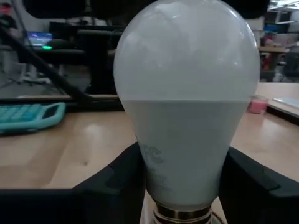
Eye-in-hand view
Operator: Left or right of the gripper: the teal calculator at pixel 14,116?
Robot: Hmm, left.
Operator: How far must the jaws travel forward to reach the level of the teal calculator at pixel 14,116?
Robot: 0.262 meters more.
